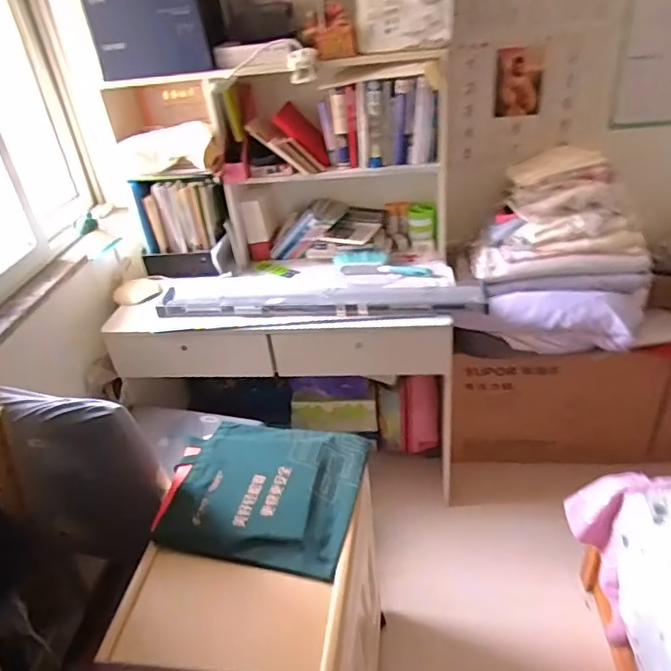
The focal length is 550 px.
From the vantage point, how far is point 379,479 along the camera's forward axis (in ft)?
5.904

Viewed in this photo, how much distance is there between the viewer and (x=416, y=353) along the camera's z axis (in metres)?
1.516

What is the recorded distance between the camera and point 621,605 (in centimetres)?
124.8

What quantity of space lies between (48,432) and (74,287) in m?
0.574

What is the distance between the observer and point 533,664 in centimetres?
153.0

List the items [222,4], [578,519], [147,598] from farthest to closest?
1. [222,4]
2. [578,519]
3. [147,598]

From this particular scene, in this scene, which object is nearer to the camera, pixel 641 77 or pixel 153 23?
pixel 153 23

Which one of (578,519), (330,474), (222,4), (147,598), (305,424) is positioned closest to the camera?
(147,598)

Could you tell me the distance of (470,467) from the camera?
174.2 cm

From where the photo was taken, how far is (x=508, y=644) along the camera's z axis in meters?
1.564

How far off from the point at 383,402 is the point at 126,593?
1098 mm

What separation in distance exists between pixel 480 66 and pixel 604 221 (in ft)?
1.935

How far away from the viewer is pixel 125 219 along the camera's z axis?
1813 mm

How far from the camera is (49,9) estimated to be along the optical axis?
1.671 metres

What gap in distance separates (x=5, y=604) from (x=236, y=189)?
47.83 inches

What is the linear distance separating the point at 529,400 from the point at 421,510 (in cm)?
49.6

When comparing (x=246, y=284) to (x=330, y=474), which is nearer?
(x=330, y=474)

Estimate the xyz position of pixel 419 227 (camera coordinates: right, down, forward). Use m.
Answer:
(0.274, -0.349, 1.773)

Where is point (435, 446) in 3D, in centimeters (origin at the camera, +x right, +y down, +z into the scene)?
(35.2, 39.3, 192.9)

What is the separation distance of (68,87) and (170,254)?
63.0cm

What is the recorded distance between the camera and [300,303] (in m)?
1.507

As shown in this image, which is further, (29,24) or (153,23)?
(29,24)

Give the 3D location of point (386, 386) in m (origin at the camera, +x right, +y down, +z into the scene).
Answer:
(0.172, 0.172, 1.850)
